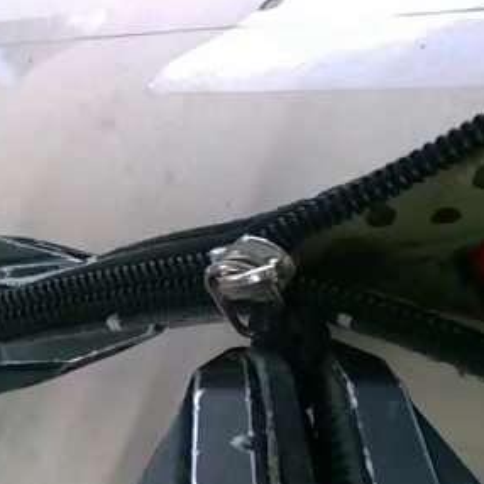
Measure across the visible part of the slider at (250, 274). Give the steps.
Actual size ≈ 1.1 cm
Endpoints: (218, 305), (279, 248)
Size in pixels = √((279 − 218)² + (305 − 248)²) = 83 px
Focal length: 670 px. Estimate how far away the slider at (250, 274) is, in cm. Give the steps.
Distance = focal length × actual size ÷ size in pixels = 670 × 1.1 ÷ 83 = 8.9 cm
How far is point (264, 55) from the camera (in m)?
0.272
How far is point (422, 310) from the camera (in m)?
0.084
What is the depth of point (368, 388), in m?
0.075
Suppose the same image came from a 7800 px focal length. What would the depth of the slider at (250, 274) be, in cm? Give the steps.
Distance = focal length × actual size ÷ size in pixels = 7800 × 1.1 ÷ 83 = 103.4 cm
